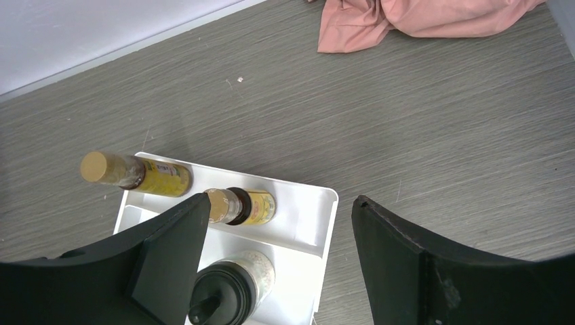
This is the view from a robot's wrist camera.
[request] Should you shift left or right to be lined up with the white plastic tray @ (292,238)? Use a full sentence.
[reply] In the photo, the white plastic tray @ (292,238) is found to the right of the gripper.
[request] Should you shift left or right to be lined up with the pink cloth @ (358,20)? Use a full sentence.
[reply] In the photo, the pink cloth @ (358,20) is found to the right of the gripper.
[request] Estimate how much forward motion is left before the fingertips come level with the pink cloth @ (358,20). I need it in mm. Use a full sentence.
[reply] Along where the gripper points, the separation between its tips and the pink cloth @ (358,20) is 297 millimeters.
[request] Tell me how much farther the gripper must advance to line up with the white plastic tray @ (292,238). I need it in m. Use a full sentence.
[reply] Ignoring sideways offset, the white plastic tray @ (292,238) is ahead of the fingertips along the approach axis by 0.084 meters.
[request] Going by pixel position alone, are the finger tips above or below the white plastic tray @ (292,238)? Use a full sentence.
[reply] In the picture, the finger tips are above the white plastic tray @ (292,238).
